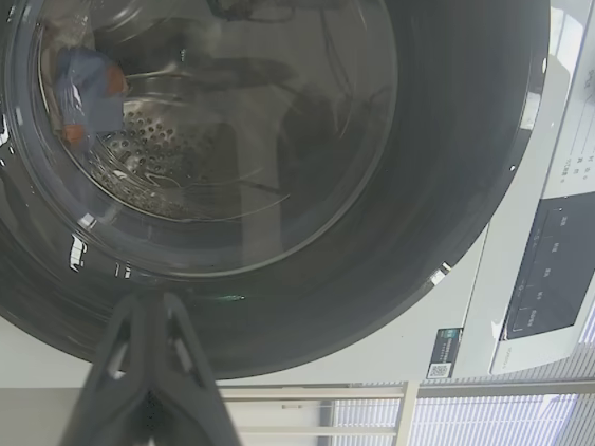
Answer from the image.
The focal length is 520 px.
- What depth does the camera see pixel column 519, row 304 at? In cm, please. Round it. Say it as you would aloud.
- fifty-two centimetres
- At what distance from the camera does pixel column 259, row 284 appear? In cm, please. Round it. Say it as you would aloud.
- forty-four centimetres
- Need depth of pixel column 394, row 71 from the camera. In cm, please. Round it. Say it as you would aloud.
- thirty-nine centimetres
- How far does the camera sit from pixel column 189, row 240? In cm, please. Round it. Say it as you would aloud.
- forty-five centimetres
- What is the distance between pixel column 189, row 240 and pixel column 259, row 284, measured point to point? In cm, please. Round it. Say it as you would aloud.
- seven centimetres
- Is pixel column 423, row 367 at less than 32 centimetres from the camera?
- no
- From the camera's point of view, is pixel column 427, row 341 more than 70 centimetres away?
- no
